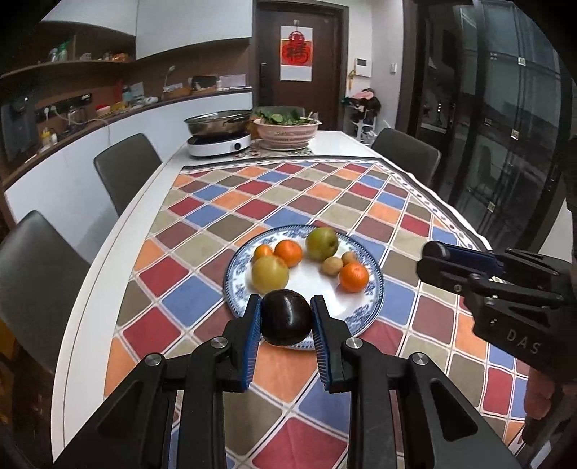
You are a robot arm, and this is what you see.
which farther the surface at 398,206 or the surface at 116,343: surface at 398,206
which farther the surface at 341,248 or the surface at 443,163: surface at 443,163
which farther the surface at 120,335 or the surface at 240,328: surface at 120,335
